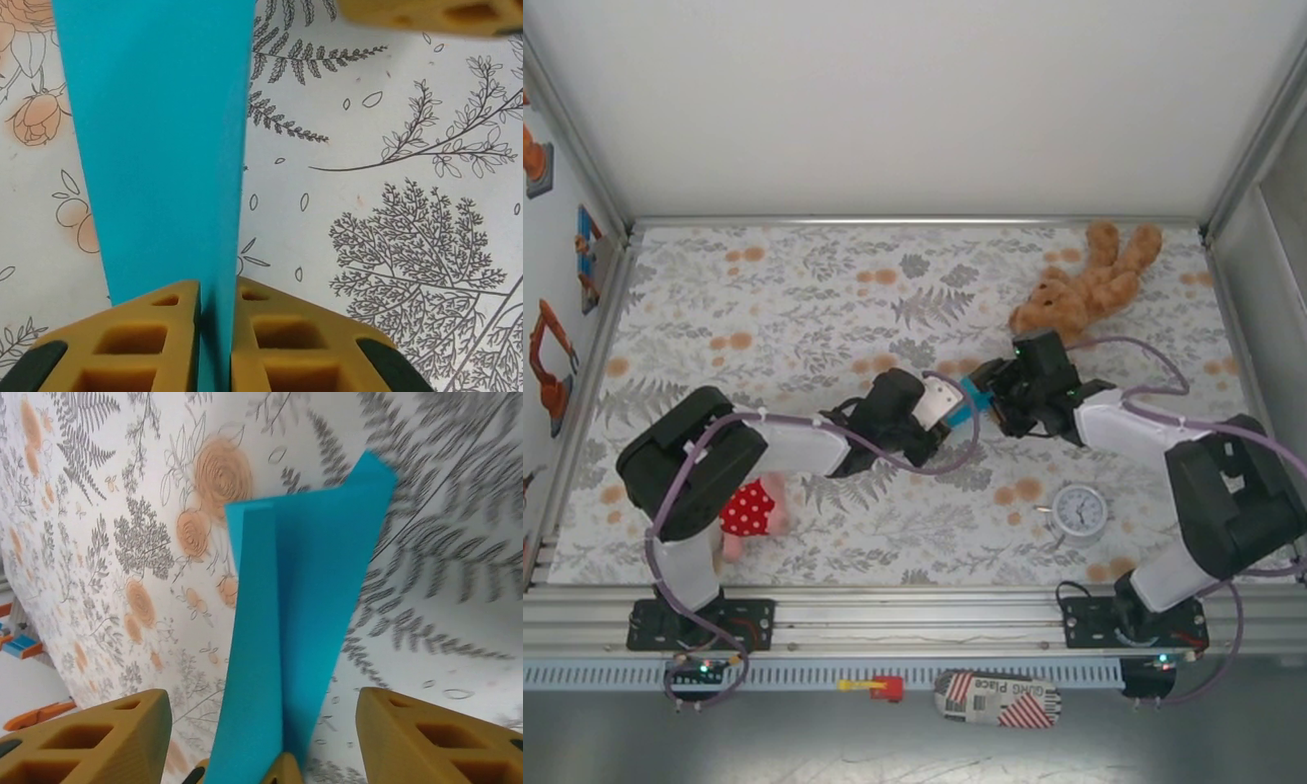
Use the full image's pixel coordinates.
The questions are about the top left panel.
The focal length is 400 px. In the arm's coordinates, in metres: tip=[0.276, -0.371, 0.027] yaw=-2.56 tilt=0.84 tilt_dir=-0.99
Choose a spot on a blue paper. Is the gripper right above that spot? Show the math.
Blue paper: at (162, 88)
Going straight down, the gripper lands at: (210, 297)
Gap right in the image ≈ -0.014 m
Gap up in the image ≈ 0.059 m
Image right, in the arm's axes = (cos(yaw), sin(yaw)) = (cos(-2.56), sin(-2.56)) = (-0.836, -0.549)
Image up, in the arm's axes = (-sin(yaw), cos(yaw)) = (0.549, -0.836)
Move = gap right × image right + gap up × image up = -0.014 × (-0.836, -0.549) + 0.059 × (0.549, -0.836) = (0.044, -0.042) m
New position = tip + move = (0.276, -0.371) + (0.044, -0.042) = (0.320, -0.413) m
Length of the move = √(0.044² + (-0.042)²) = 0.061 m
Lined up (within 0.02 m)? 0.061 ≥ 0.02, so no
